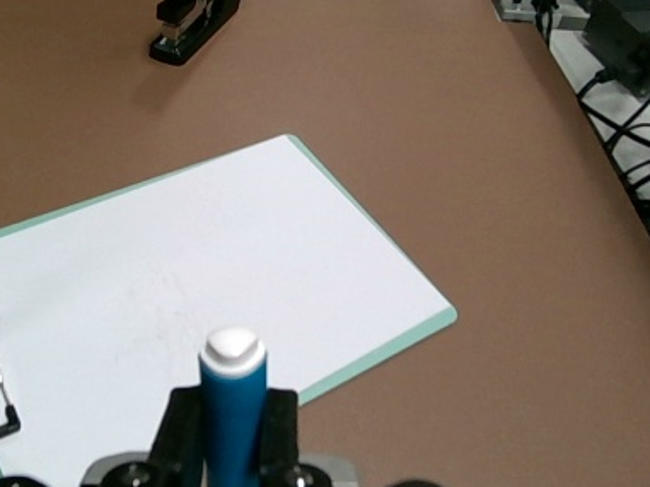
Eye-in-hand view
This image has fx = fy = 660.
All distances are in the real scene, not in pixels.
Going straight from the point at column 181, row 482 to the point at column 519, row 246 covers 0.435m.
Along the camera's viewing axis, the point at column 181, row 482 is 0.129m out.
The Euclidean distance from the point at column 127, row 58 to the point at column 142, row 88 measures 0.052m.
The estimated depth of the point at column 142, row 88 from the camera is 0.597m.
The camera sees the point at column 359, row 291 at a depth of 0.472m.
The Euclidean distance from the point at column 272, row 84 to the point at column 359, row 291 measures 0.253m.
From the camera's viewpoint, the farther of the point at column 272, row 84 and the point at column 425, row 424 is the point at column 272, row 84.
